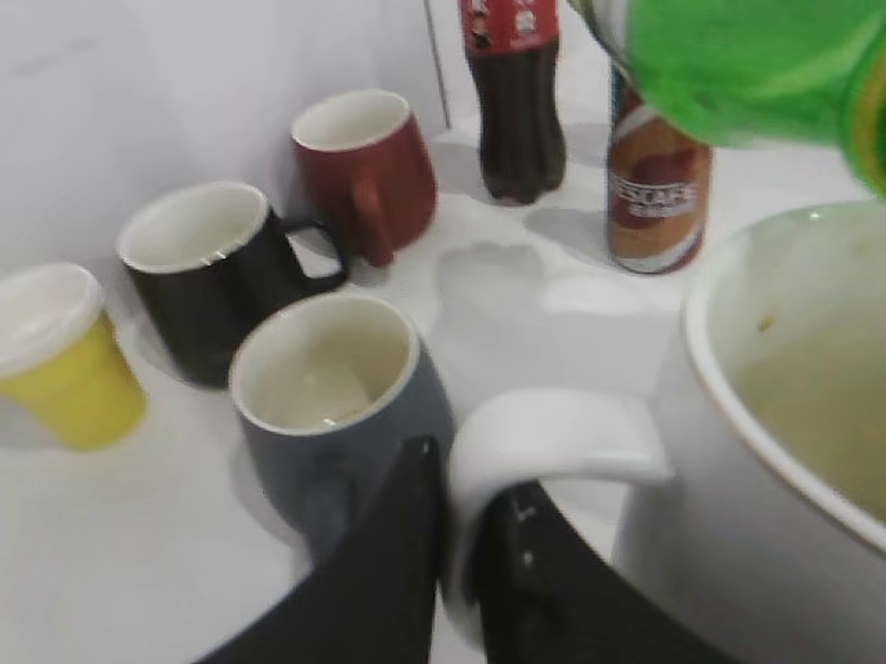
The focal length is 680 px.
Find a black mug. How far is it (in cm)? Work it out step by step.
Pixel: (209, 270)
Edge pixels: (153, 324), (278, 216)
Size in pixels = √((278 - 153)² + (324 - 216)²) = 165 px
Physical size ≈ 8.9 cm
Distance from the camera = focal length × physical size / size in pixels = 680 × 8.9 / 165 = 36.7 cm
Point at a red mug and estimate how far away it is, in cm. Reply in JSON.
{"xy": [367, 166], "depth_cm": 41.0}
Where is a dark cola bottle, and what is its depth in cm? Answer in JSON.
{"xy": [515, 96], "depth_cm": 42.7}
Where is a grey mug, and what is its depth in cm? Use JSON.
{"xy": [332, 403], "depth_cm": 33.4}
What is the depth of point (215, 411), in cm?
38.1
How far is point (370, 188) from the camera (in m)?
0.409
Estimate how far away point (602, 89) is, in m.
0.581
